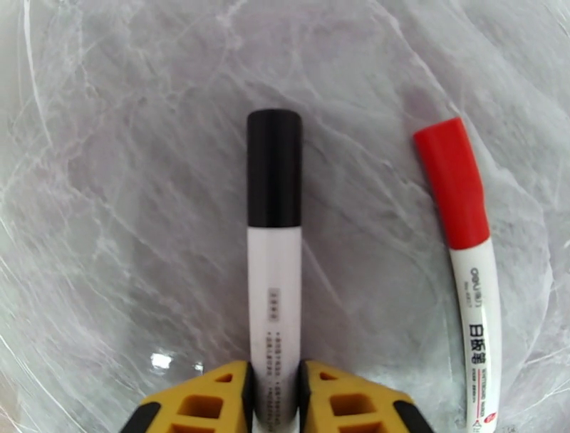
1. Seen from the reverse side of a transparent slide of this photo, which side of the black cap near 273,129 is the red cap near 444,146 on: right or left?
[a] right [b] left
[b] left
2. An arm moving in from the image's left side grabs the first object it reaches horizontally. Which is it, the black cap near 273,129 or the red cap near 444,146?
[a] the red cap [b] the black cap
[b] the black cap
